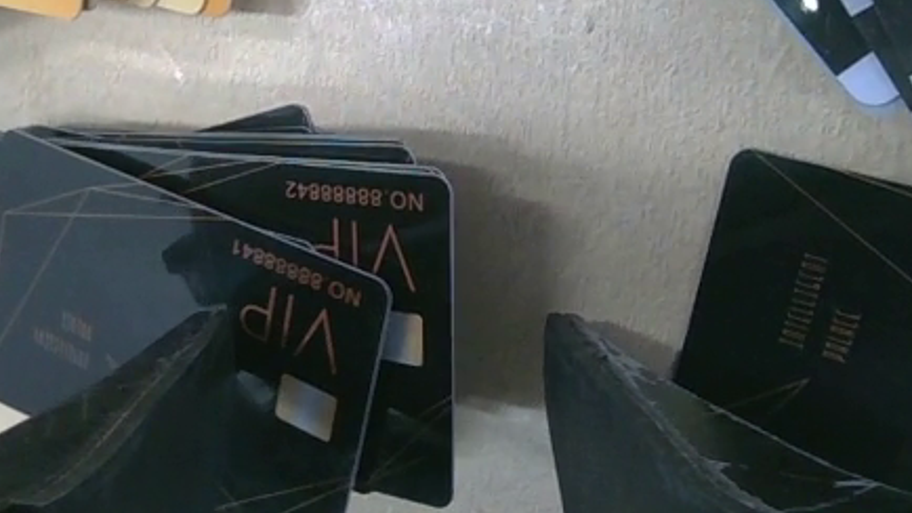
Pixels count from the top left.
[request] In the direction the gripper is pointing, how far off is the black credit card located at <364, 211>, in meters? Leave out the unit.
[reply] 0.011
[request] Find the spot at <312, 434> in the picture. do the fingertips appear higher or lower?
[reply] higher
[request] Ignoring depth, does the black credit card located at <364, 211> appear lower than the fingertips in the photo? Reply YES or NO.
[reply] NO
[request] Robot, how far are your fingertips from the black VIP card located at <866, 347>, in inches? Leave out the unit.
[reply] 2.8
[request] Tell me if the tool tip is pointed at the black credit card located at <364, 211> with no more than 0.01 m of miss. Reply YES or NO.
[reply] NO
